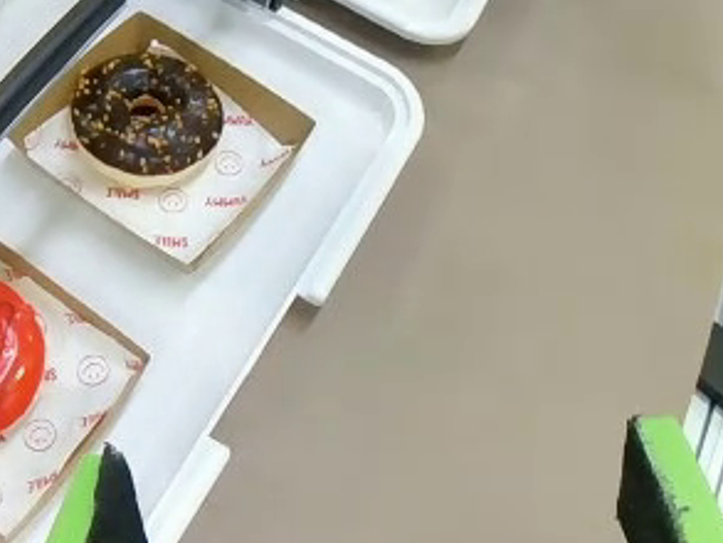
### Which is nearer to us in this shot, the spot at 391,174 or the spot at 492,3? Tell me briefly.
The spot at 391,174 is closest.

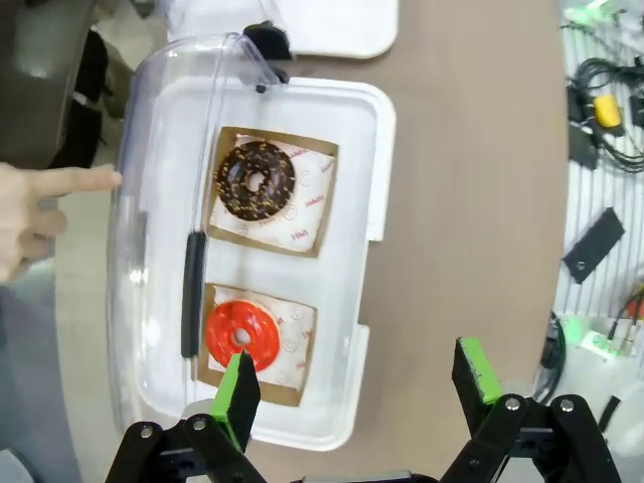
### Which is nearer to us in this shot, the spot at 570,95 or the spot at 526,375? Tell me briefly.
The spot at 526,375 is closest.

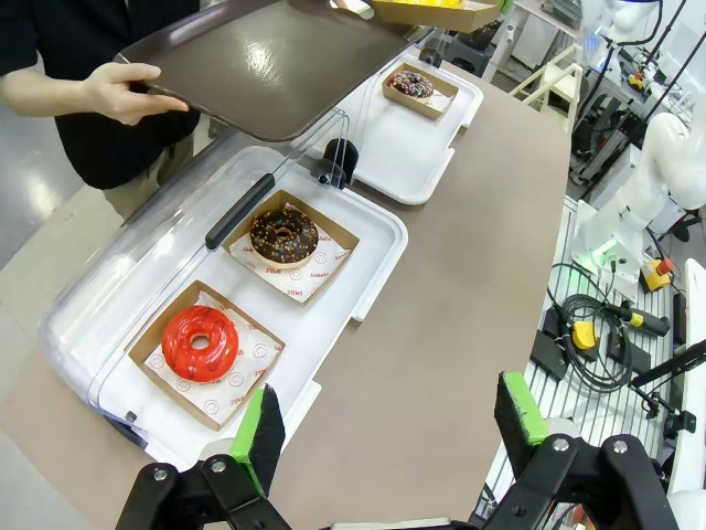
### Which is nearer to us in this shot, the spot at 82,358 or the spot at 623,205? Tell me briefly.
The spot at 82,358 is closest.

